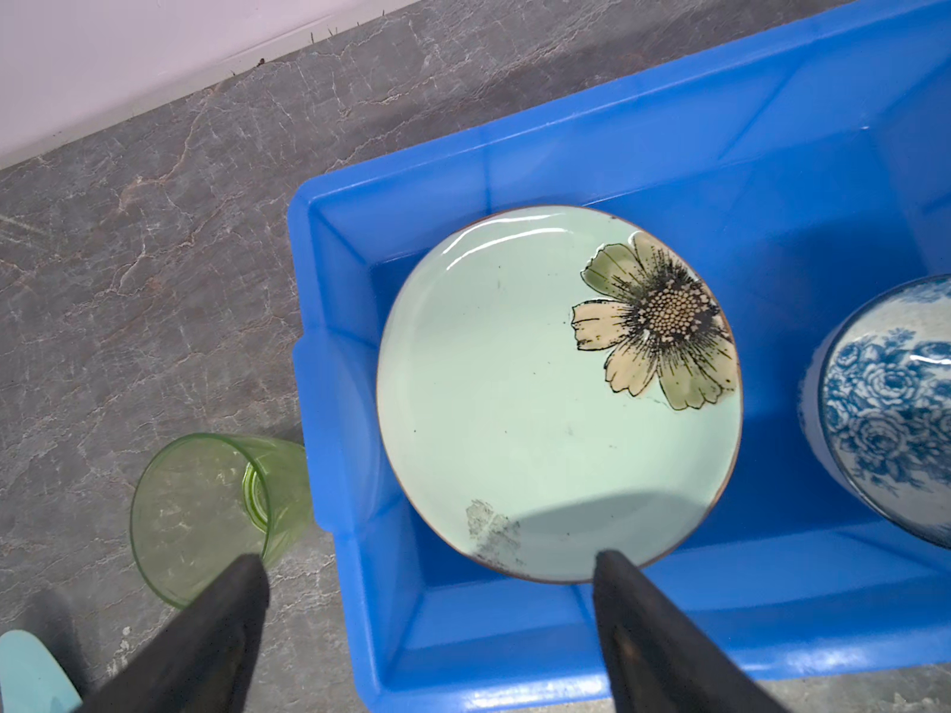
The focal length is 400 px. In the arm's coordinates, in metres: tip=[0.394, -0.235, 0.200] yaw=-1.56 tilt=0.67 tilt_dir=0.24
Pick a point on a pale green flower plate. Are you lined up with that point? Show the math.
Pale green flower plate: pixel (562, 382)
Spot straight below the gripper: (460, 491)
Error right in the picture ≈ 0.062 m
Error up in the picture ≈ 0.059 m
Picture right, in the arm's axes = (cos(yaw), sin(yaw)) = (cos(-1.56), sin(-1.56)) = (0.011, -1.000)
Picture up, in the arm's axes = (-sin(yaw), cos(yaw)) = (1.000, 0.011)
Move = error right × picture right + error up × picture up = 0.062 × (0.011, -1.000) + 0.059 × (1.000, 0.011) = (0.060, -0.061) m
Goal = tip + move = (0.394, -0.235) + (0.060, -0.061) = (0.454, -0.296) m
Distance to move = √(0.060² + (-0.061)²) = 0.086 m
Lined up (within 0.02 m)? 0.086 ≥ 0.02, so no
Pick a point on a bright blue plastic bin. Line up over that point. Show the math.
Bright blue plastic bin: pixel (792, 152)
Spot straight below the gripper: (460, 491)
Error right in the picture ≈ 0.214 m
Error up in the picture ≈ 0.197 m
Picture right, in the arm's axes = (cos(yaw), sin(yaw)) = (cos(-1.56), sin(-1.56)) = (0.011, -1.000)
Picture up, in the arm's axes = (-sin(yaw), cos(yaw)) = (1.000, 0.011)
Move = error right × picture right + error up × picture up = 0.214 × (0.011, -1.000) + 0.197 × (1.000, 0.011) = (0.199, -0.212) m
Goal = tip + move = (0.394, -0.235) + (0.199, -0.212) = (0.593, -0.447) m
Distance to move = √(0.199² + (-0.212)²) = 0.291 m
Lined up to begin with (within 0.02 m)? 0.291 ≥ 0.02, so no
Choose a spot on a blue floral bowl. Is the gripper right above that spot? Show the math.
Blue floral bowl: pixel (895, 377)
Spot straight below the gripper: (460, 491)
Error right in the picture ≈ 0.240 m
Error up in the picture ≈ 0.058 m
Picture right, in the arm's axes = (cos(yaw), sin(yaw)) = (cos(-1.56), sin(-1.56)) = (0.011, -1.000)
Picture up, in the arm's axes = (-sin(yaw), cos(yaw)) = (1.000, 0.011)
Move = error right × picture right + error up × picture up = 0.240 × (0.011, -1.000) + 0.058 × (1.000, 0.011) = (0.061, -0.239) m
Goal = tip + move = (0.394, -0.235) + (0.061, -0.239) = (0.455, -0.474) m
Distance to move = √(0.061² + (-0.239)²) = 0.247 m
Lined up (within 0.02 m)? 0.247 ≥ 0.02, so no
